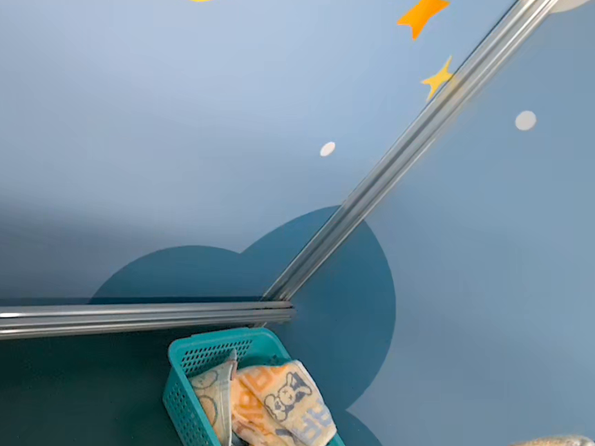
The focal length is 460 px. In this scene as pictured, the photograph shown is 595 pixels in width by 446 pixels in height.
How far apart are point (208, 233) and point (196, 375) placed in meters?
0.205

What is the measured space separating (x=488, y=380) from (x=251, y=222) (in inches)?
16.18

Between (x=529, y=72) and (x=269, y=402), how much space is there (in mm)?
565

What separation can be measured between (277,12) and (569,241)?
1.530 feet

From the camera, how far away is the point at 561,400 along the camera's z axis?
0.666 metres

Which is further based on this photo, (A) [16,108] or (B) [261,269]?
(B) [261,269]

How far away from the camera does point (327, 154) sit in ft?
2.341

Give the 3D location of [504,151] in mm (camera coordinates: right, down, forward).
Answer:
(278, -87, 727)

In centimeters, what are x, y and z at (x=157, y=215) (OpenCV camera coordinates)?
(-19.3, -0.9, 61.4)

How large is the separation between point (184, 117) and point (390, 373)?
53.1 cm

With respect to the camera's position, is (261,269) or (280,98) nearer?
(280,98)

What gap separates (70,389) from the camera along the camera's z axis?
58.1 centimetres

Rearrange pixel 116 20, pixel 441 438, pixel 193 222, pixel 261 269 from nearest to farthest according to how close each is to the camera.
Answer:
pixel 116 20
pixel 193 222
pixel 441 438
pixel 261 269

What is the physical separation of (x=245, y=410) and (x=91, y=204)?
0.362m

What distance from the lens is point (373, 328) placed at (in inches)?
32.48

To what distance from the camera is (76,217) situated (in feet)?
1.776

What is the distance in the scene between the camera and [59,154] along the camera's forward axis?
47.2cm

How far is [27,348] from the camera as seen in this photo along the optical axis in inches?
22.69

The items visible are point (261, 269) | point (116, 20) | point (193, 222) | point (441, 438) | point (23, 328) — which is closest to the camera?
point (116, 20)

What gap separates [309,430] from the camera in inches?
28.15

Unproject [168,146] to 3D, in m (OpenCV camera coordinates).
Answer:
(-0.155, -0.084, 0.542)

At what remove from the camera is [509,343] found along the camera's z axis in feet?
2.314
